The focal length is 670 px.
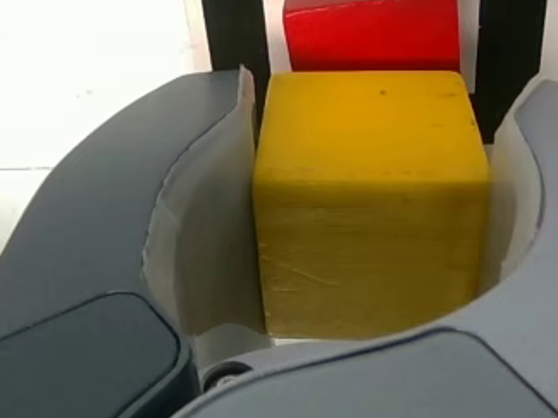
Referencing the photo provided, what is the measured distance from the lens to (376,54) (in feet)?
0.498

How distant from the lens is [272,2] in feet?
0.627

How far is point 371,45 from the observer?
0.151 m

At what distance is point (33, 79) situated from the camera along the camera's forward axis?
0.699ft

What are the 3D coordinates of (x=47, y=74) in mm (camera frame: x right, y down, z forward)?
(-75, -43, 212)

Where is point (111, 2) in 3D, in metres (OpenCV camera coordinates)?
(-0.050, -0.062, 0.195)

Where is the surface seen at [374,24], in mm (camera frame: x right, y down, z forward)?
(21, -41, 148)

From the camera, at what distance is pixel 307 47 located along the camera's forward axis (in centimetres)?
15.3

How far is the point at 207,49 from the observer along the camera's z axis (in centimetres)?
20.2

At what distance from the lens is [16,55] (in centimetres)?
20.8

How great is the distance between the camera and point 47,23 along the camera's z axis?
0.659ft

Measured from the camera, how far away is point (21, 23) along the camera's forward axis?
0.661 ft

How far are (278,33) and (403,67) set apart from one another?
56mm
